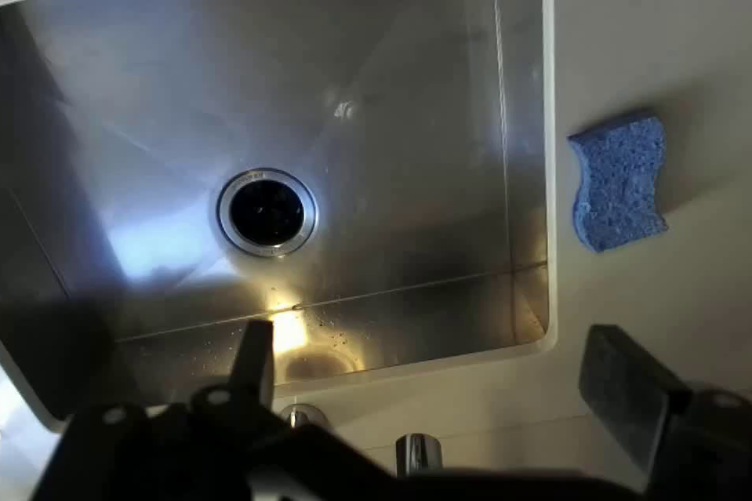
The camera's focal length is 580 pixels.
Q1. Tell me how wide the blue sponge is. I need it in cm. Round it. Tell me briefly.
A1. roughly 6 cm

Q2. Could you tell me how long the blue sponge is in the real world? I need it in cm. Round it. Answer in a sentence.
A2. It's 11 cm long.

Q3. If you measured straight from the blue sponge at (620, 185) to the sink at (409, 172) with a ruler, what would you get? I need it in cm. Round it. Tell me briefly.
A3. Roughly 25 cm in a straight line.

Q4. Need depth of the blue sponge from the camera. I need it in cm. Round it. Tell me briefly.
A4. Approximately 47 cm.

